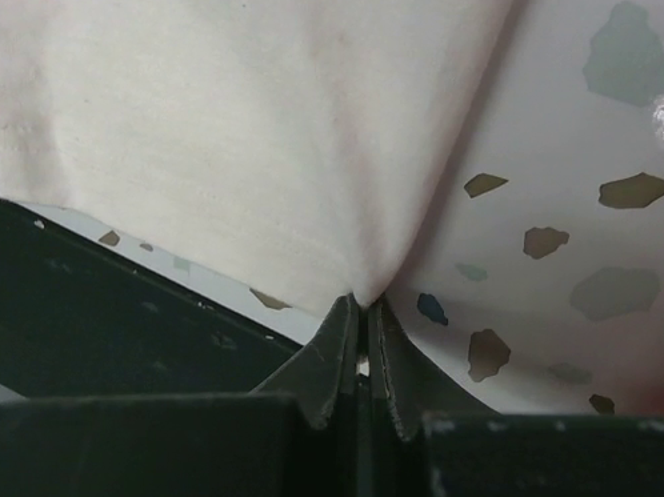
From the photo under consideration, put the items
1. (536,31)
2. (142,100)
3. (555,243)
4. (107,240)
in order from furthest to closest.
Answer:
(107,240) > (142,100) > (555,243) > (536,31)

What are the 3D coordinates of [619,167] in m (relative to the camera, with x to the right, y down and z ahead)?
(0.062, -0.018, 0.108)

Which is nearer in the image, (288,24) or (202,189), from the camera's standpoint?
(288,24)

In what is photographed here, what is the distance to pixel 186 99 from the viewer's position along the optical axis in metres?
0.140

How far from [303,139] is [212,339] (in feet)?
0.294

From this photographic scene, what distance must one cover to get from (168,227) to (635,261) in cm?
13.1

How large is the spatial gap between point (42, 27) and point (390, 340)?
0.412 feet

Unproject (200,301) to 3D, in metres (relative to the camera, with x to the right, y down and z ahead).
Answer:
(-0.044, 0.018, 0.182)

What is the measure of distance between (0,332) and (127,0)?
0.561 feet

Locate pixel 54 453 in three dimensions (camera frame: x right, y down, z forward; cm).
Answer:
(-1.7, 1.3, 3.3)

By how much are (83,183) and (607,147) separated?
0.150 m

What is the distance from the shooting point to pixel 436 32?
10.6 centimetres

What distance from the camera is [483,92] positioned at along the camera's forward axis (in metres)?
0.111

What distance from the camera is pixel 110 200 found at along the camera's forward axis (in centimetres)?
16.9

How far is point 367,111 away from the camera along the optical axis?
120 mm

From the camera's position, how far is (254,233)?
15.3 centimetres

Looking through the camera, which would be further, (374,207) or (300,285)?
(300,285)

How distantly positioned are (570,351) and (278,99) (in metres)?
0.101

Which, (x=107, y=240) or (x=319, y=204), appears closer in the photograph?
(x=319, y=204)

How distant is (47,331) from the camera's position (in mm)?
223

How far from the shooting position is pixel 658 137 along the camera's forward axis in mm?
102

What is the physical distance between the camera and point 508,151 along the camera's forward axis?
0.380 ft

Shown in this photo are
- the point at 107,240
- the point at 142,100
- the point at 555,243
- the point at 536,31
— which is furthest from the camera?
the point at 107,240
